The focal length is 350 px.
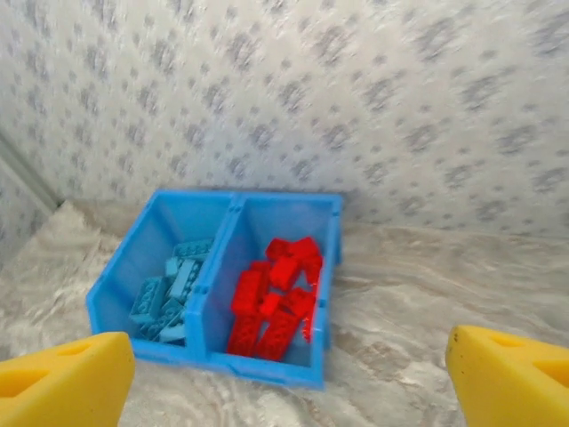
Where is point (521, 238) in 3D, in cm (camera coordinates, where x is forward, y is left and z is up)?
(52.6, -36.1, -3.8)

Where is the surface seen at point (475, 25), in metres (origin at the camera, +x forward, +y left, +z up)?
(0.361, -0.199, 0.198)

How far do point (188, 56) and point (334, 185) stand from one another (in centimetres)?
28.8

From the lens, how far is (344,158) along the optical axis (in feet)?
1.726

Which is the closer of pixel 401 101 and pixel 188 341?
pixel 188 341

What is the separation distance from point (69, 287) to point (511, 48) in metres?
0.728

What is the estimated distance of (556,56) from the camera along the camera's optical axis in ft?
1.192

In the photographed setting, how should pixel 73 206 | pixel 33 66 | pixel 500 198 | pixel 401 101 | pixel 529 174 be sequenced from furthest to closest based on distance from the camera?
pixel 73 206
pixel 33 66
pixel 500 198
pixel 529 174
pixel 401 101

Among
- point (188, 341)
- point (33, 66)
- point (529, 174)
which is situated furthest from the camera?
point (33, 66)

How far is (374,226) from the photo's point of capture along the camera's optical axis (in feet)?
1.933

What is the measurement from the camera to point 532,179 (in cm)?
47.2

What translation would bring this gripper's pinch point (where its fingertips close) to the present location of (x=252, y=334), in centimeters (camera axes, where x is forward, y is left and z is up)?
(37.2, 4.5, -12.7)

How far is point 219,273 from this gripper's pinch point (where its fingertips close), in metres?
0.360

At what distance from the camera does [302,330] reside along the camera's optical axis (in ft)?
1.496

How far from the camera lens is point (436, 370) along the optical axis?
1.373 feet

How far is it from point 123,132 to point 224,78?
0.238 meters

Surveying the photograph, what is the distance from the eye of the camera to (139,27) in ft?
1.490

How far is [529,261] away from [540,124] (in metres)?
0.199

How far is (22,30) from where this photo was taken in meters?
0.504

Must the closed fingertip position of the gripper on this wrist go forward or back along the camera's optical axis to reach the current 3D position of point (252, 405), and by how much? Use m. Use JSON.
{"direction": "forward", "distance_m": 0.331}

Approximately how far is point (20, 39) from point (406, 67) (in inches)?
22.02

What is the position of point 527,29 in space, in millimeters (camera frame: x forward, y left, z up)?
(353, -248, 189)

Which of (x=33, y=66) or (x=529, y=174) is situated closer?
(x=529, y=174)

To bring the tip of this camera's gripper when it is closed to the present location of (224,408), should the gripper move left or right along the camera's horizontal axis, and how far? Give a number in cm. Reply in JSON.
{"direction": "left", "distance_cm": 7.7}

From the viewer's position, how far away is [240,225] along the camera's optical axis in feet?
1.650

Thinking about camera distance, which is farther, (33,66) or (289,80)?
(33,66)

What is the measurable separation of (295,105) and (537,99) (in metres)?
0.291
